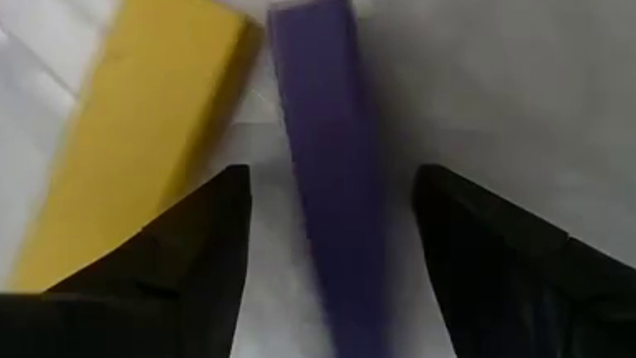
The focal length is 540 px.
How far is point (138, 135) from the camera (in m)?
0.099
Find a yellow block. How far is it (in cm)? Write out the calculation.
Position in the image: (149, 121)
Edge pixels: (70, 126), (195, 176)
Size in pixels = sqrt((195 - 70)^2 + (176 - 126)^2) = 135 px
Physical size: about 2.5 cm
Depth = focal length * physical size / size in pixels = 540 * 2.5 / 135 = 10.0 cm
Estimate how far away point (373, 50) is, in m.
0.108
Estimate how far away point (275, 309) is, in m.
0.113
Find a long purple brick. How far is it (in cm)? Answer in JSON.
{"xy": [328, 113], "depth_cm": 8.9}
